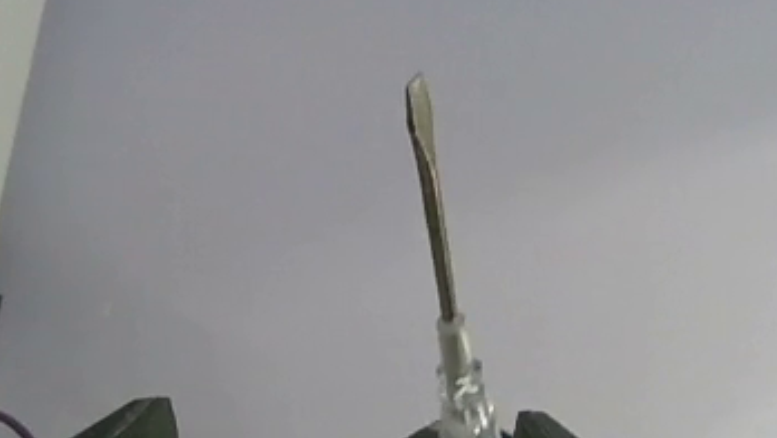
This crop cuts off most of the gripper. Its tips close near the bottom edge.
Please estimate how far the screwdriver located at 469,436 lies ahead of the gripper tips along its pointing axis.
0.4 inches.

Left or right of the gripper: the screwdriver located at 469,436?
Right.

